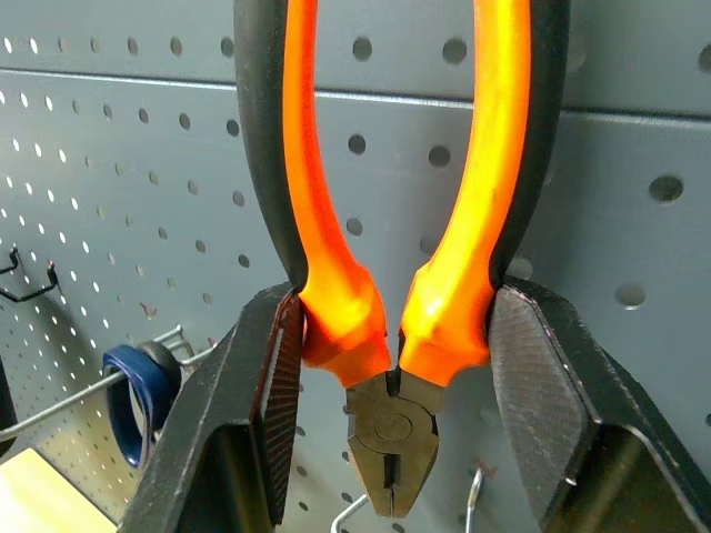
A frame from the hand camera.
Which is farther away in this picture, the spot at (591, 141) or the spot at (96, 103)? The spot at (96, 103), I'd say.
So how far away from us is the spot at (329, 47) in this picture? 0.114 m.
What's the z-distance of the spot at (342, 101) from the camera? Maybe 0.118 m.
What's the range from the camera to the spot at (400, 139)? About 0.113 m.
From this vantage point, how far off is the spot at (456, 114)? 0.103 m, roughly.
